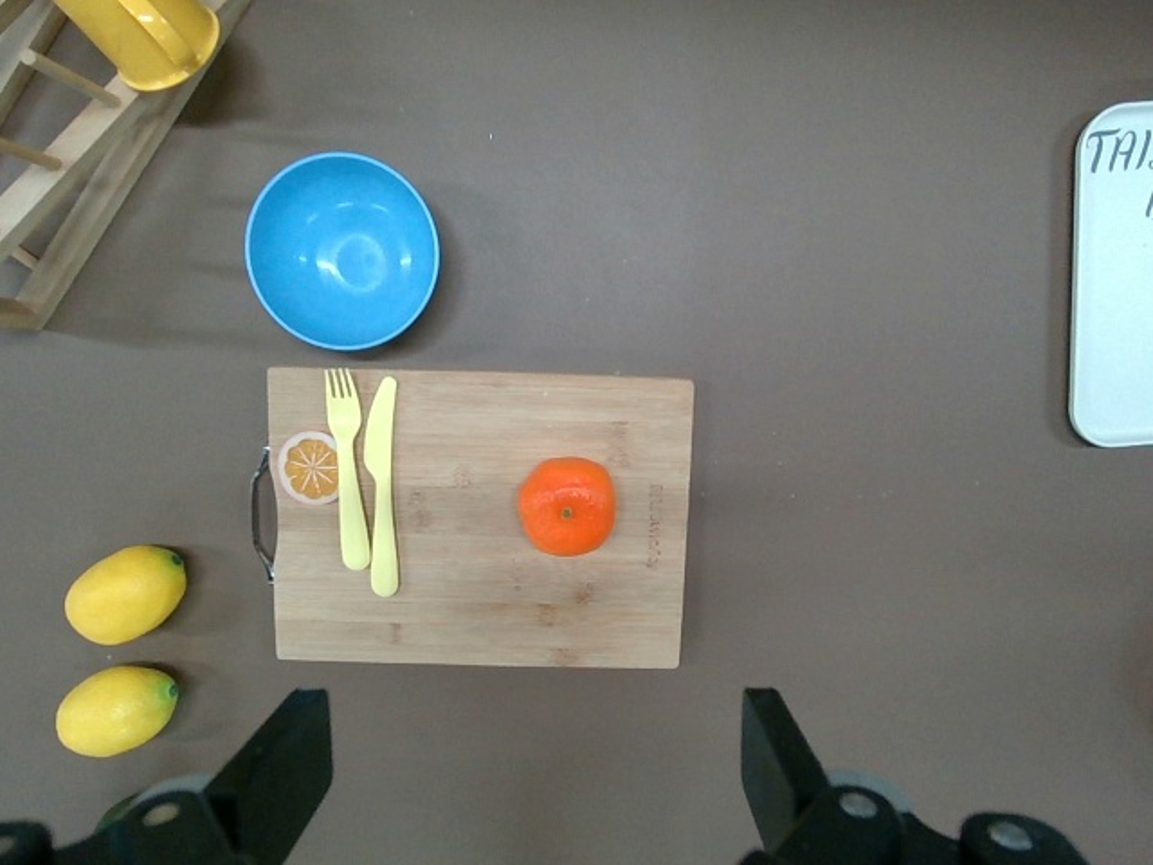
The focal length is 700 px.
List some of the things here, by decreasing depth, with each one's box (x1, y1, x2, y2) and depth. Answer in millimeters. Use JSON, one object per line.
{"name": "wooden cutting board", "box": [268, 368, 694, 669], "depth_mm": 559}
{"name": "white tray", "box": [1068, 103, 1153, 447], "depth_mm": 547}
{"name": "orange tangerine", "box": [277, 431, 339, 505], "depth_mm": 538}
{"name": "yellow knife", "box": [364, 377, 400, 596], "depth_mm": 537}
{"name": "yellow fork", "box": [324, 368, 371, 571], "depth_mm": 532}
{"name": "blue bowl", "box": [245, 151, 440, 350], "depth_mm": 520}
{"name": "yellow lemon", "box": [56, 665, 178, 757], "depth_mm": 518}
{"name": "yellow lemon", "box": [65, 546, 187, 645], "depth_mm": 506}
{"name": "orange tangerine", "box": [519, 456, 616, 557], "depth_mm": 495}
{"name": "wooden rack", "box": [0, 0, 250, 330], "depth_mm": 488}

